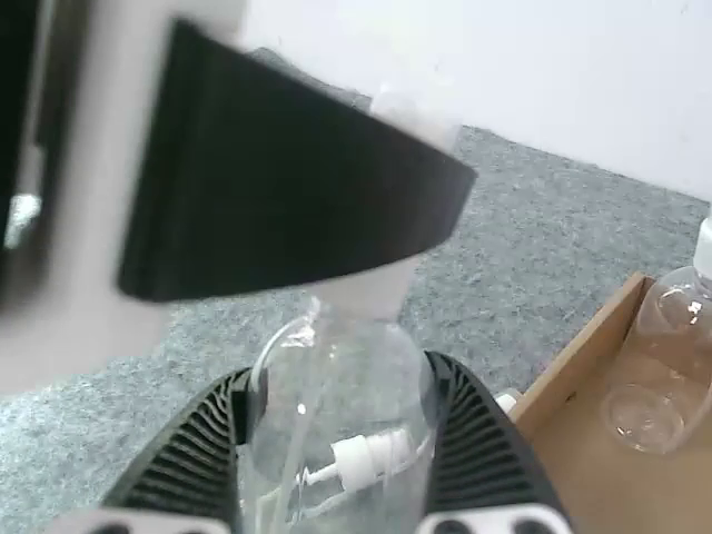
When the spot at (674, 206) and the spot at (453, 455) are compared by camera distance, the farther is the spot at (674, 206).
Measured point to point, the spot at (394, 386) and the spot at (276, 363) are 1.1 in apart.
The distance between the lens and the spot at (557, 442) is 12.0 in.
Looking through the camera, the spot at (276, 363) is about 4.6 in away.
Ranking the spot at (394, 386) and the spot at (666, 201) by depth, the farther comes out as the spot at (666, 201).
In camera coordinates, the spot at (621, 148) has a depth of 19.8 in.
